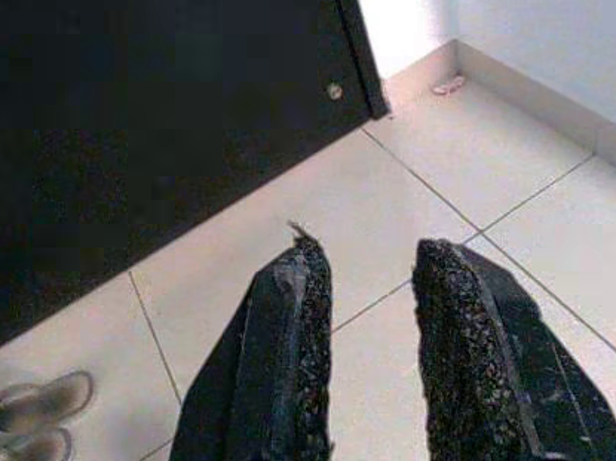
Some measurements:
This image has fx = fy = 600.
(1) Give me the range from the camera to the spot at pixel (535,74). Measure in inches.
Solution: Approximately 43.1 inches
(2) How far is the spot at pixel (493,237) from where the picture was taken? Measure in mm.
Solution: Approximately 1012 millimetres
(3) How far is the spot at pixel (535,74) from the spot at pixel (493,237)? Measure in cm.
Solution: Approximately 33.0 centimetres
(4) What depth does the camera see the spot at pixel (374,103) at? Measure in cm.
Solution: Approximately 126.6 centimetres
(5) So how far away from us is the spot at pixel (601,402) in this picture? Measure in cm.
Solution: Approximately 7.5 centimetres
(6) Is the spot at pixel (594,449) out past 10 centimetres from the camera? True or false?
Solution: False
